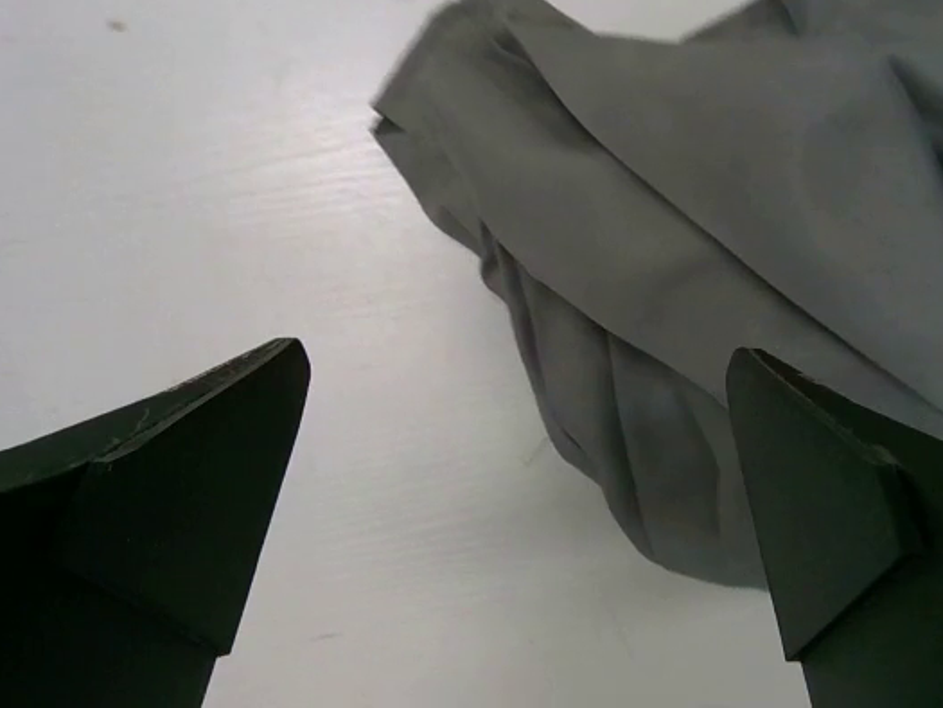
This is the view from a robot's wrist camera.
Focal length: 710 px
How much farther forward along the approach axis is the clothing at (744,171) than the fingertips?
A) 21.0 centimetres B) 57.5 centimetres C) 12.7 centimetres D) 34.8 centimetres

C

Check whether the end effector's approach axis comes within 4 centimetres of the clothing at (744,171).
A) No B) Yes

A

